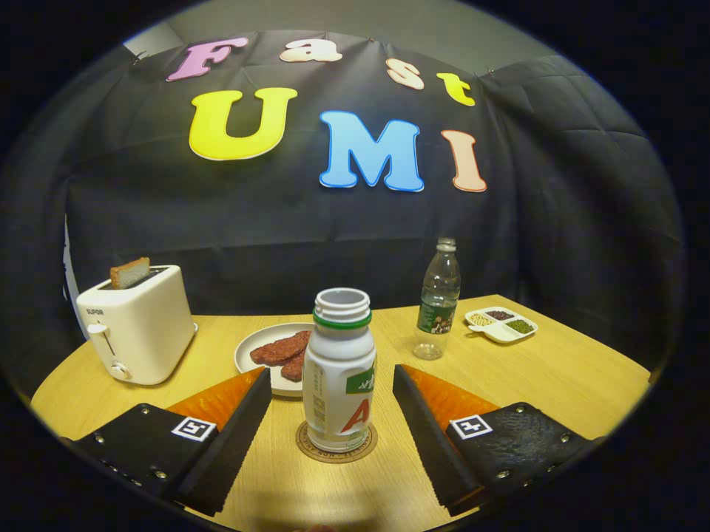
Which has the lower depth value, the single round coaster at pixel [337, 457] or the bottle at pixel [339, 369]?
the bottle
